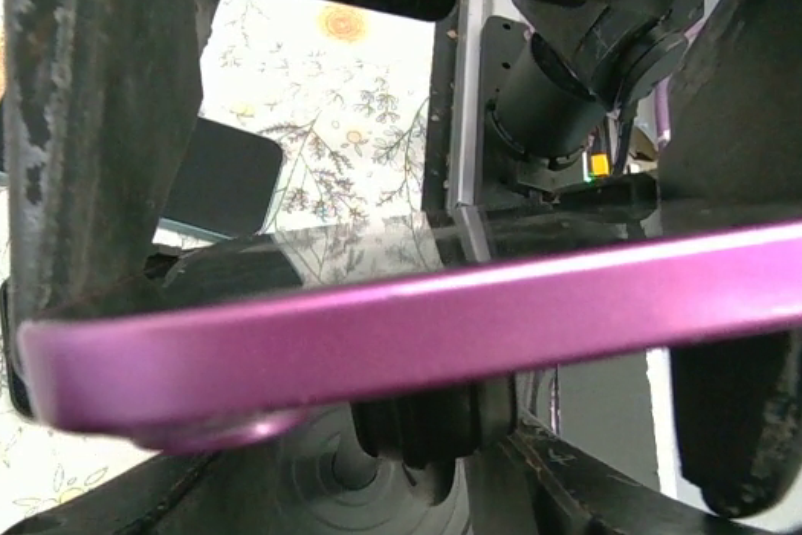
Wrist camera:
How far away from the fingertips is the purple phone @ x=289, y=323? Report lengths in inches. Roughly 4.3 in.
